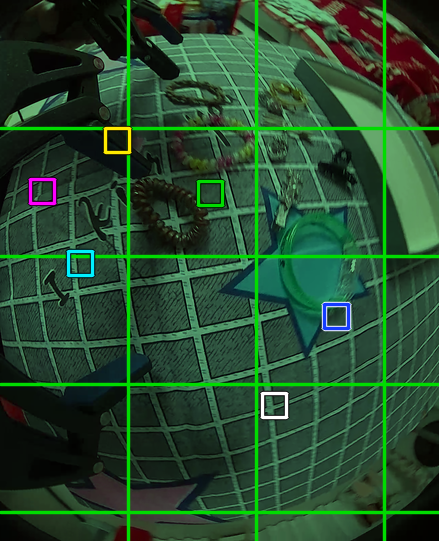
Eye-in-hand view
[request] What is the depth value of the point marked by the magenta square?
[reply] 17.1 centimetres.
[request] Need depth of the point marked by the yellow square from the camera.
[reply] 7.2 centimetres.
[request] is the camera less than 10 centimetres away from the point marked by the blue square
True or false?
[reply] False.
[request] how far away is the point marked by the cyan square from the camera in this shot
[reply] 16.6 centimetres.
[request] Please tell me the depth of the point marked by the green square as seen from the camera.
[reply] 18.1 centimetres.
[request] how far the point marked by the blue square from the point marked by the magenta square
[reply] 34.5 centimetres.
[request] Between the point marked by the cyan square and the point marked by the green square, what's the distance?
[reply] 13.6 centimetres.
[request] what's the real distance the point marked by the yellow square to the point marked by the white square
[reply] 23.1 centimetres.
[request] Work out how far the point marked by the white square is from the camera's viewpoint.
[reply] 15.9 centimetres.
